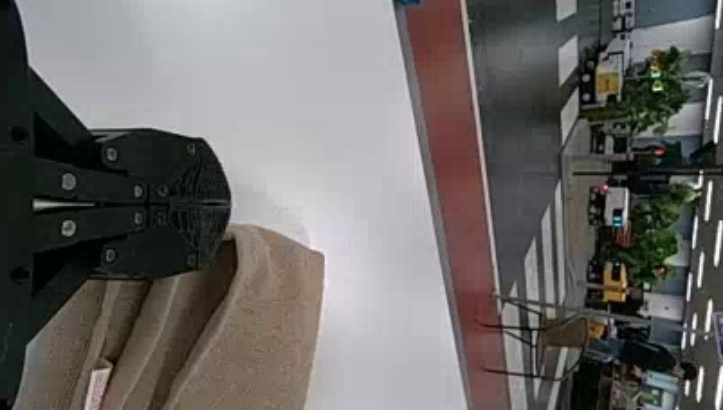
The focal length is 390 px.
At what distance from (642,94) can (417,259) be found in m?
9.545

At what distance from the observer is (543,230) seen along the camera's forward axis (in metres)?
5.143

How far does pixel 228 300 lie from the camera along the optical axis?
268 millimetres

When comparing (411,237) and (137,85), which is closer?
(137,85)

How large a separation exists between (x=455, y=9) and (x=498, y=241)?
204.7 centimetres

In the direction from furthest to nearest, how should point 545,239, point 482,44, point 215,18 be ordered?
point 545,239
point 482,44
point 215,18

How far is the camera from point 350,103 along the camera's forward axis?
0.457 meters

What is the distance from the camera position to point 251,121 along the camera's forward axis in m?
0.344

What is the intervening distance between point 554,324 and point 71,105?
148.13 inches

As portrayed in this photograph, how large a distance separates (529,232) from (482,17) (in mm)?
2477

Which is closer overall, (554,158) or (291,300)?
(291,300)

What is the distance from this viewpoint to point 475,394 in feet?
10.915

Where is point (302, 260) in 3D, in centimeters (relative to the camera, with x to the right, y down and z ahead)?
(-5.0, 4.7, 33.2)

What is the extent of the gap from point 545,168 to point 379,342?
5256 millimetres

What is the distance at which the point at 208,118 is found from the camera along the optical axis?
0.309m

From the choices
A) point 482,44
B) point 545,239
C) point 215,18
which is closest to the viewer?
point 215,18

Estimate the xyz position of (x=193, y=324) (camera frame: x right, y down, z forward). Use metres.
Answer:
(-0.118, 0.084, 0.274)

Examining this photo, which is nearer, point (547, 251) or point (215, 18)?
point (215, 18)

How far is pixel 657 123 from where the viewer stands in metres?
7.817

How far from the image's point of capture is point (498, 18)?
353.8cm

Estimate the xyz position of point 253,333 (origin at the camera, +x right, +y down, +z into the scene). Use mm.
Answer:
(-81, 96, 293)

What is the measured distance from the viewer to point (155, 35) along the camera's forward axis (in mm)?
274

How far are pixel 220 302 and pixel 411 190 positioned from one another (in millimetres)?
361
